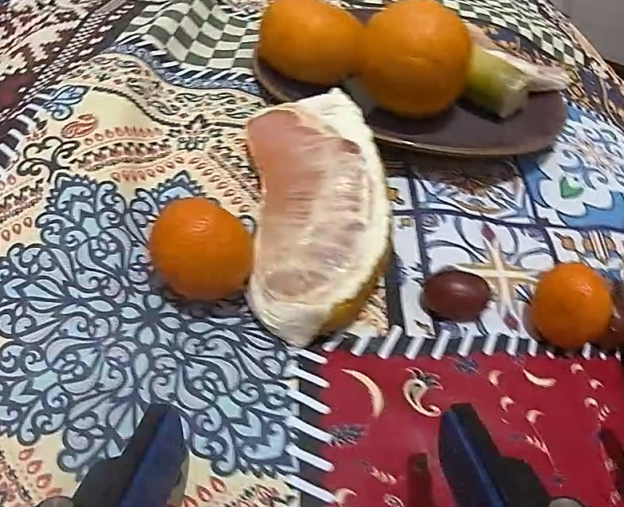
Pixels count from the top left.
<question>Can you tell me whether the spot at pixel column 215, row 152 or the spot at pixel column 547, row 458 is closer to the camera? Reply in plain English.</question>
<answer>Looking at the spot at pixel column 215, row 152 and the spot at pixel column 547, row 458, what sits nearer the lens is the spot at pixel column 547, row 458.</answer>
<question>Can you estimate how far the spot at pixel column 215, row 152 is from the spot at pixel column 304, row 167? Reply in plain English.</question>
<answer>The distance of the spot at pixel column 304, row 167 from the spot at pixel column 215, row 152 is about 1.9 inches.</answer>
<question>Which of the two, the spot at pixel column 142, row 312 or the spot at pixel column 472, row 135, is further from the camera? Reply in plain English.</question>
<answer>Comparing the spot at pixel column 142, row 312 with the spot at pixel column 472, row 135, the object at greater depth is the spot at pixel column 472, row 135.</answer>
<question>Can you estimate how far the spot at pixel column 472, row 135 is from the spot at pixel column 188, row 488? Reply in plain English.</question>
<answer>Measured point to point, the spot at pixel column 188, row 488 and the spot at pixel column 472, row 135 are 8.7 inches apart.</answer>
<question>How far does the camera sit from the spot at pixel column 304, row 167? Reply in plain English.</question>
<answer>From the lens, the spot at pixel column 304, row 167 is about 7.7 inches away.</answer>
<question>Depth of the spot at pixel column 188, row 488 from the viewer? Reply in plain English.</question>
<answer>From the viewpoint of this photo, the spot at pixel column 188, row 488 is 4.9 inches away.</answer>
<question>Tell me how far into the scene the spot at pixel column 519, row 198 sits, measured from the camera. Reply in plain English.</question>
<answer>The spot at pixel column 519, row 198 appears at a camera distance of 9.2 inches.</answer>
